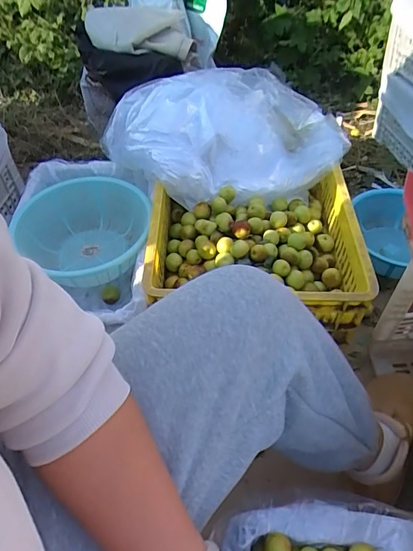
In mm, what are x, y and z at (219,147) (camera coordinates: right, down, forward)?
(26, -258, 836)

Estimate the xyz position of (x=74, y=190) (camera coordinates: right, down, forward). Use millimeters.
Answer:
(-291, -187, 914)

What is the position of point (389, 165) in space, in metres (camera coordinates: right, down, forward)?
(0.586, -0.350, 1.324)

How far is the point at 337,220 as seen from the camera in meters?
0.807

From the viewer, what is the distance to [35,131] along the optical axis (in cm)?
136.5

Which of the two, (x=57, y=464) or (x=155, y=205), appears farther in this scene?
(x=155, y=205)

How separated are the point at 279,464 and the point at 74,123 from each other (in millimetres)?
1242

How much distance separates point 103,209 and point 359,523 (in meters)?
0.727

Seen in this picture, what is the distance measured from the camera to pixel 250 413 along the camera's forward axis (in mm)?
410

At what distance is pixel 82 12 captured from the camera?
4.695ft

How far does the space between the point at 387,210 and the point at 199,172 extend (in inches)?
24.56

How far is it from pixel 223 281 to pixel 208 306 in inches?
1.39

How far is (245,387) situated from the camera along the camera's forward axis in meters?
0.401

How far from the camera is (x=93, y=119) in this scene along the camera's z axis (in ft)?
4.381

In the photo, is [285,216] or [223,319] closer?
[223,319]

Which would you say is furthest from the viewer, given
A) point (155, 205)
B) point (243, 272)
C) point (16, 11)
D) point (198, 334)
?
point (16, 11)

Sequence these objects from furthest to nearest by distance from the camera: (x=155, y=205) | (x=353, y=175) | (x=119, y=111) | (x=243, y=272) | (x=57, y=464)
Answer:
(x=353, y=175) → (x=119, y=111) → (x=155, y=205) → (x=243, y=272) → (x=57, y=464)

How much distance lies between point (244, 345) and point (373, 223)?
932 mm

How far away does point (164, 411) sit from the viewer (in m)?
0.376

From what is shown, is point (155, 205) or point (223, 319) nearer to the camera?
point (223, 319)

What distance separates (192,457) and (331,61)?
199.3 cm

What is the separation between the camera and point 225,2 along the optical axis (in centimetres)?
116.3

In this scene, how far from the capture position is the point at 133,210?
0.856 m
